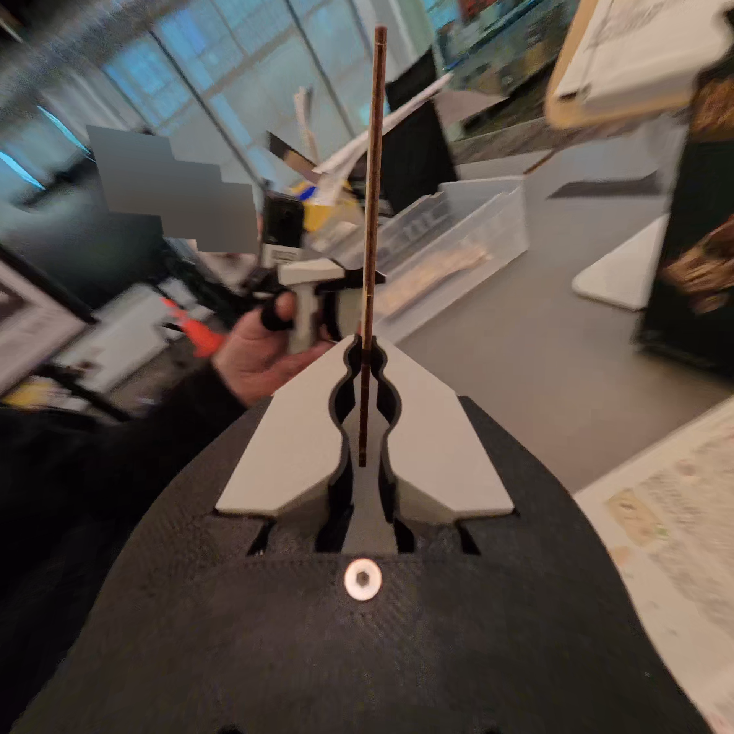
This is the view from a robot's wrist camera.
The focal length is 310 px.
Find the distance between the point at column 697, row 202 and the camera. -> Maybe 19 centimetres.
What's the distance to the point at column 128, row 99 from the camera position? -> I'd estimate 368 centimetres.
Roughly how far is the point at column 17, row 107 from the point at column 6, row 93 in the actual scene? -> 17 centimetres or so.
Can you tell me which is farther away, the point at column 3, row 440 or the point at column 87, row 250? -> The point at column 87, row 250, it's more distant.
